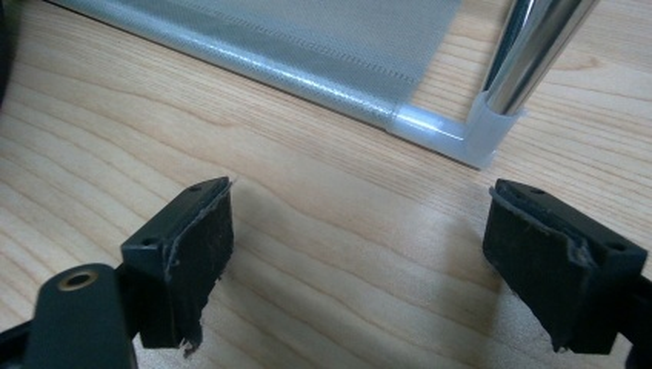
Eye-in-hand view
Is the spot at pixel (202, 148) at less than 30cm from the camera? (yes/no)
yes
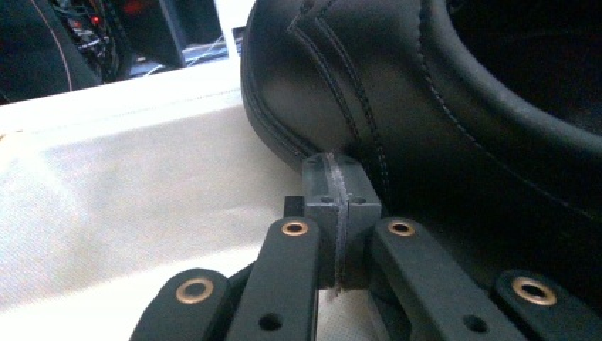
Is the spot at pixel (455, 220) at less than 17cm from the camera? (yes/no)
yes
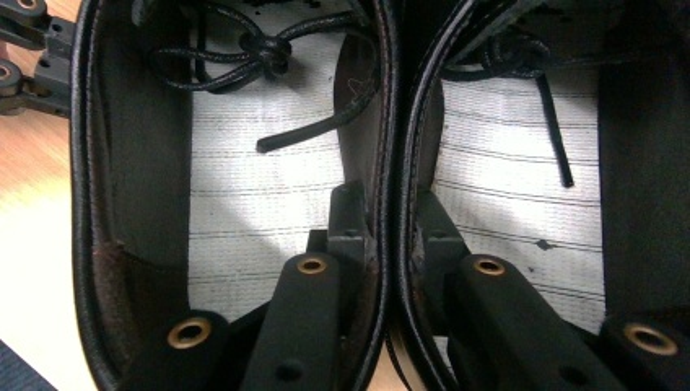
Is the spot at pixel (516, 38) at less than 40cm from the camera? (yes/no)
yes
